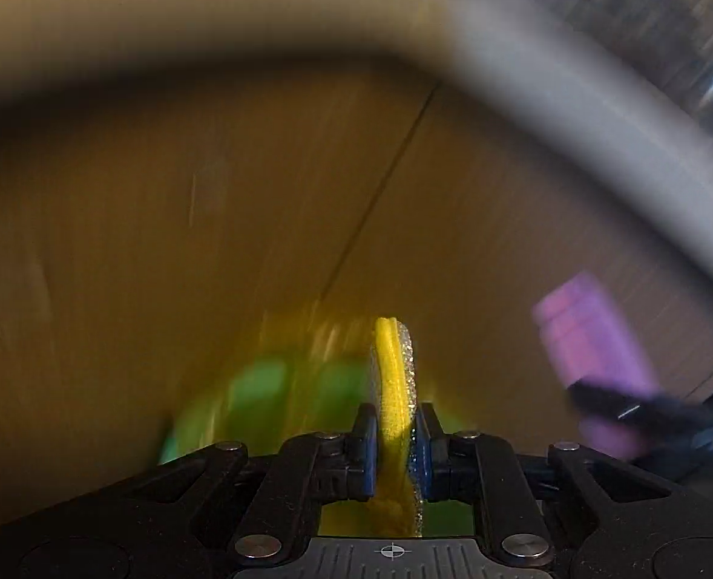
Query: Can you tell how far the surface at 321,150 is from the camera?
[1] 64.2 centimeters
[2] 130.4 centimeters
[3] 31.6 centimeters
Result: [3]
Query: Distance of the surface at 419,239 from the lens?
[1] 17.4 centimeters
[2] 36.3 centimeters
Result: [2]
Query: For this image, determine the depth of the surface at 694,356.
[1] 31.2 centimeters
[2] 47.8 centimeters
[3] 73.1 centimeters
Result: [1]
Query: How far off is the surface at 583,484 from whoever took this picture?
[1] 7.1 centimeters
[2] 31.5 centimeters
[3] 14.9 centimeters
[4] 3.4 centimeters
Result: [1]
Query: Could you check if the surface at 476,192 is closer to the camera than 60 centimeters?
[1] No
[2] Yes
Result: [2]
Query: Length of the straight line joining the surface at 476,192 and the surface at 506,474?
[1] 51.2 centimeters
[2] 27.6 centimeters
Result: [2]
